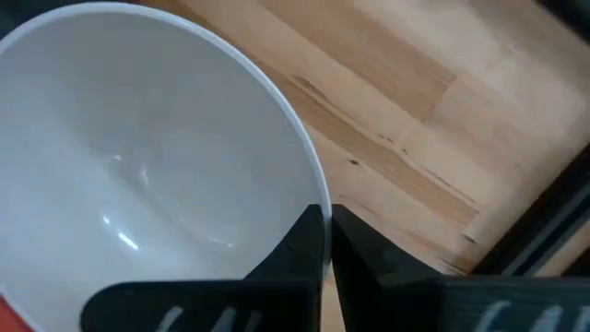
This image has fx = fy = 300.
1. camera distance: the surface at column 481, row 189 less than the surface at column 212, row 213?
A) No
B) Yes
A
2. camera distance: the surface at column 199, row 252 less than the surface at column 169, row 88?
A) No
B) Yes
A
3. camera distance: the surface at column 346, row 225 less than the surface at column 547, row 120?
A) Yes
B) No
A
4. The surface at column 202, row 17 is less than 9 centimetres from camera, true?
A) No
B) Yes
A
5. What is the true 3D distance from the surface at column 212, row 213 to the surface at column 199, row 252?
2.0 centimetres
